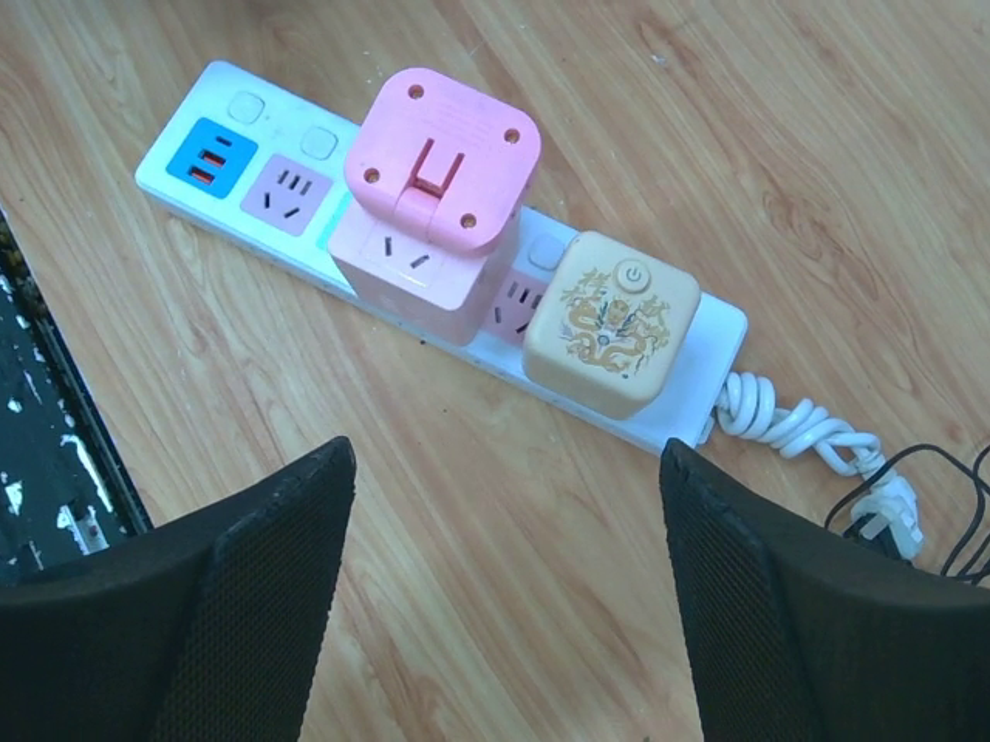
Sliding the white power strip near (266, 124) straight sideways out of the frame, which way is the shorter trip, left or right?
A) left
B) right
A) left
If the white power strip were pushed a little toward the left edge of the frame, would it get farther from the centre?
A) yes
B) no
A) yes
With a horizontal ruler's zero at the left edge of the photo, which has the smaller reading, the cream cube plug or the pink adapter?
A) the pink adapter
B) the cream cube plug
A) the pink adapter
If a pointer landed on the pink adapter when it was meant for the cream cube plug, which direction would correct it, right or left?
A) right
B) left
A) right
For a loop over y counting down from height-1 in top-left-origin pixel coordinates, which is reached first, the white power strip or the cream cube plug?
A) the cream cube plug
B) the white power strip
A) the cream cube plug
